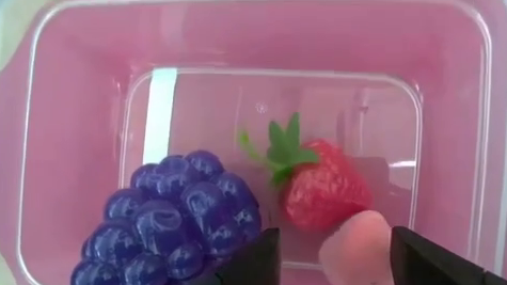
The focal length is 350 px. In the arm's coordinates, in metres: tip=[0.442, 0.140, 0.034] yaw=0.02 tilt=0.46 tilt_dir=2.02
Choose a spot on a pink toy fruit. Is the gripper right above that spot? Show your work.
Pink toy fruit: at (355, 249)
Where the gripper would land: (338, 238)
Gap right in the image ≈ 0.007 m
Gap up in the image ≈ -0.003 m
Image right, in the arm's axes = (cos(yaw), sin(yaw)) = (cos(0.02), sin(0.02)) = (1.000, 0.020)
Image up, in the arm's axes = (-sin(yaw), cos(yaw)) = (-0.020, 1.000)
Move = gap right × image right + gap up × image up = 0.007 × (1.000, 0.020) + (-0.003) × (-0.020, 1.000) = (0.007, -0.003) m
New position = tip + move = (0.442, 0.140) + (0.007, -0.003) = (0.449, 0.137) m
Distance to move = √(0.007² + (-0.003)²) = 0.008 m
Lined up (within 0.02 m)? 0.008 < 0.02, so yes
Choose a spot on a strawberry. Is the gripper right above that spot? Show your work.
Strawberry: at (325, 194)
Where the gripper would land: (338, 238)
Gap right in the image ≈ -0.004 m
Gap up in the image ≈ 0.015 m
Image right, in the arm's axes = (cos(yaw), sin(yaw)) = (cos(0.02), sin(0.02)) = (1.000, 0.020)
Image up, in the arm's axes = (-sin(yaw), cos(yaw)) = (-0.020, 1.000)
Move = gap right × image right + gap up × image up = -0.004 × (1.000, 0.020) + 0.015 × (-0.020, 1.000) = (-0.004, 0.015) m
New position = tip + move = (0.442, 0.140) + (-0.004, 0.015) = (0.438, 0.155) m
Distance to move = √((-0.004)² + 0.015²) = 0.016 m
Lined up (within 0.02 m)? 0.016 < 0.02, so yes
